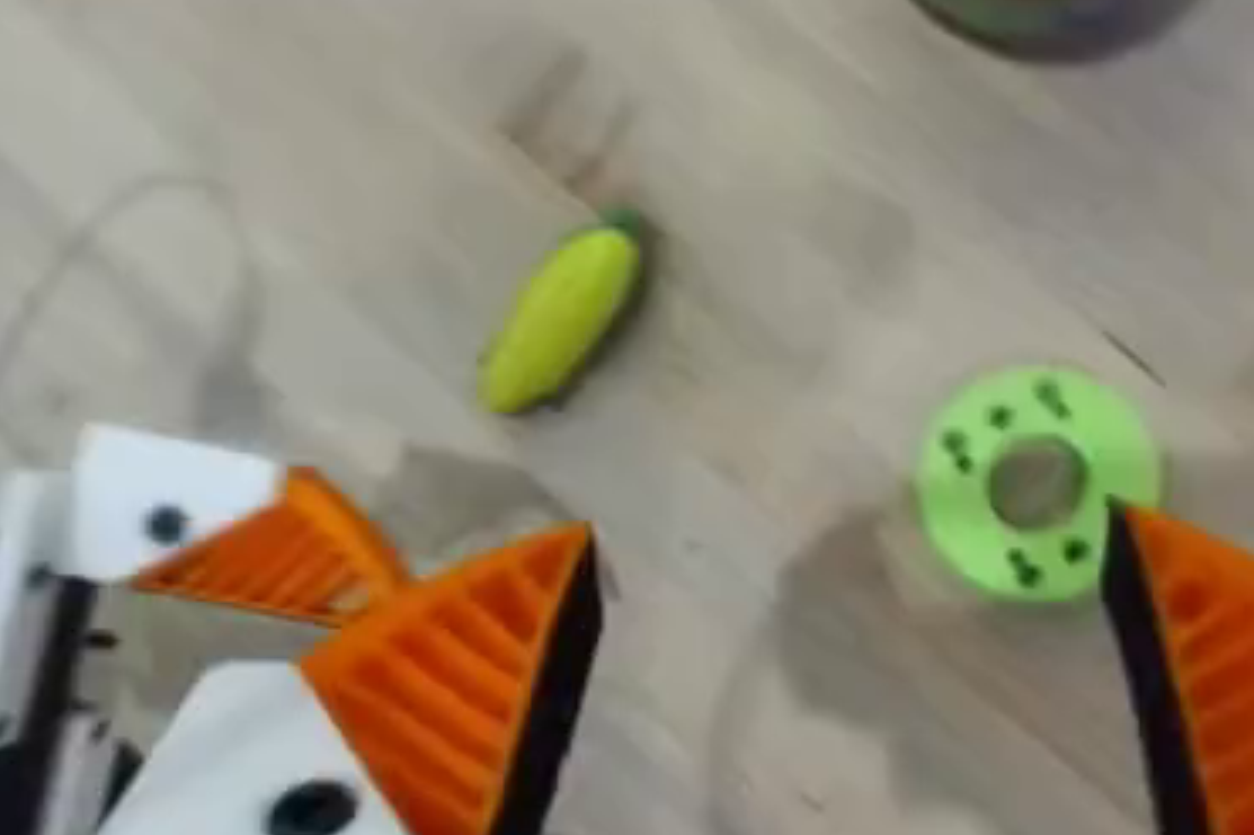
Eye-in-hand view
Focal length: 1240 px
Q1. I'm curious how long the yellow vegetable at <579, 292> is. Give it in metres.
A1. around 0.092 metres

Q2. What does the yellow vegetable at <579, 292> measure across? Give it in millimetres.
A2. I'd put it at 35 millimetres.

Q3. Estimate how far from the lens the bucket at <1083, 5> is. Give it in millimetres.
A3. It's about 428 millimetres away.

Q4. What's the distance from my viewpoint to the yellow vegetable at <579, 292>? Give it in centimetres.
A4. Maybe 46.4 centimetres.

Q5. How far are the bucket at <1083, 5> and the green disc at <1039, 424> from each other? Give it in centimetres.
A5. 14.7 centimetres or so.

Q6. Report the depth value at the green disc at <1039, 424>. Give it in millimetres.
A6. 456 millimetres or so.

